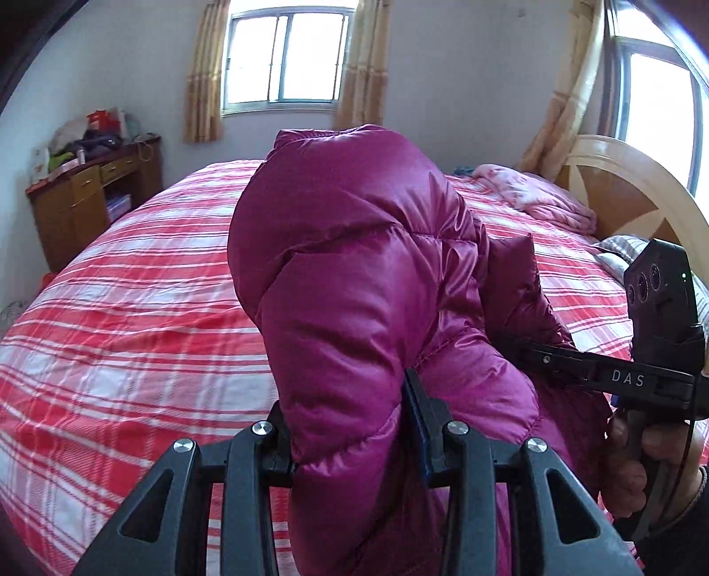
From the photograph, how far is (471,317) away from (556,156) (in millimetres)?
1655

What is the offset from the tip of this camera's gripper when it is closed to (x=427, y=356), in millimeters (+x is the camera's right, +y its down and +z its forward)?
(36, -9, 5)

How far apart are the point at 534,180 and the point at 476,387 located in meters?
1.341

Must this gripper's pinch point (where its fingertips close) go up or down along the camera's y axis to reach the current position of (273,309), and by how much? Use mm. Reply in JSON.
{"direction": "up", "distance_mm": 33}

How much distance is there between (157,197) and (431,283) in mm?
958

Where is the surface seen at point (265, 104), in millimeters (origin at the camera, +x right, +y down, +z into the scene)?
(-725, -1601, 1649)

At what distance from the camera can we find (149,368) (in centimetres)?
22.1

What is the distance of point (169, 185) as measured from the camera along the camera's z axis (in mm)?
1831

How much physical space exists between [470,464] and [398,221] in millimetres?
94

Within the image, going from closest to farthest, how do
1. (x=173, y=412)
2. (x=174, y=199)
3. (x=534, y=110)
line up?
(x=173, y=412), (x=174, y=199), (x=534, y=110)

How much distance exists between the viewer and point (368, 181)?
10.6 cm

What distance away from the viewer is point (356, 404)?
82 mm

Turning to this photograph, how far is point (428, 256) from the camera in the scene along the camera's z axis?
0.121 meters

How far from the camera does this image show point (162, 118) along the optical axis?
1.446 m

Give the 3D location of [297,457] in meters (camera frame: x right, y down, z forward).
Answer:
(-0.018, 0.047, 0.074)

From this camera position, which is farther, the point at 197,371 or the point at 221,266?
the point at 221,266

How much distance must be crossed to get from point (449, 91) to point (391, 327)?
2450 mm

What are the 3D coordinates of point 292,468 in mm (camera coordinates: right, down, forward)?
(-20, 50, 72)

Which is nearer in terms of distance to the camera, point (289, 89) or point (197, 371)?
point (197, 371)

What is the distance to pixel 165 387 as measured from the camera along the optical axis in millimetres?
209

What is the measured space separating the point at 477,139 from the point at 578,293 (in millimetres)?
2083

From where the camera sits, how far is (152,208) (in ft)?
1.919

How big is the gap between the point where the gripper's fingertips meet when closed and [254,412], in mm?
134

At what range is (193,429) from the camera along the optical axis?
0.610 ft

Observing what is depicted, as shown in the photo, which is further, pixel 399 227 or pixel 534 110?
pixel 534 110

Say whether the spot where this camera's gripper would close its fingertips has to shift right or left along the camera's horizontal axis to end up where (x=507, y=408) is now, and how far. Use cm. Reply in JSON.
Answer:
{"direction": "right", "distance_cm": 7.4}

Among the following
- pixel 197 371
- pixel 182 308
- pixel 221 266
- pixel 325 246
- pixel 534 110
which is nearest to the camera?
pixel 325 246
